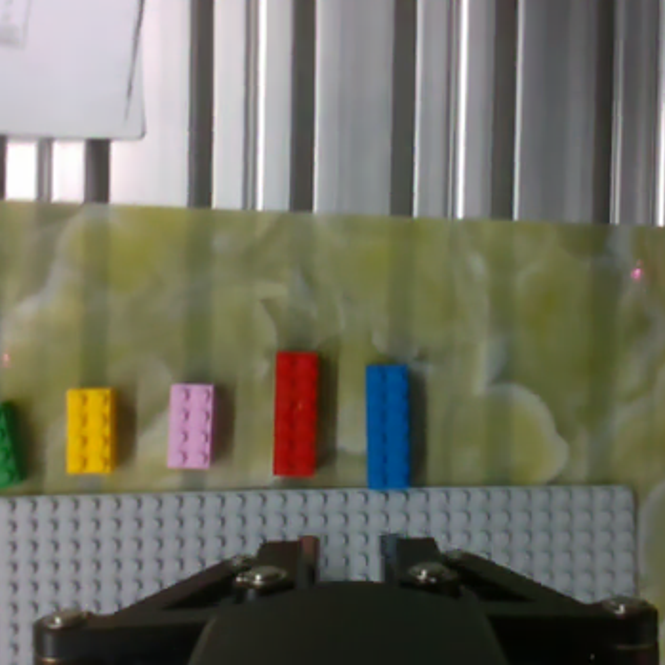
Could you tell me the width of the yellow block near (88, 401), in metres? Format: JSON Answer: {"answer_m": 0.018}
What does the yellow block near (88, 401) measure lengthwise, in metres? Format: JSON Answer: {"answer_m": 0.032}
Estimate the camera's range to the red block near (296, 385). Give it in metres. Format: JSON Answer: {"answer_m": 0.328}
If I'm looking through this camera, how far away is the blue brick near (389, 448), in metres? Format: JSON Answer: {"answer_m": 0.331}
